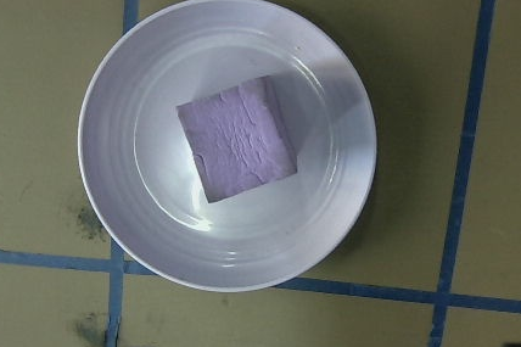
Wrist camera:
The purple block at (234, 128) lies at a distance from the plate at (258, 238) of about 10.2 cm.
To grasp the purple block, the gripper must open about 5.7 cm.
Between the plate and the purple block, the object deeper in the scene is the plate.
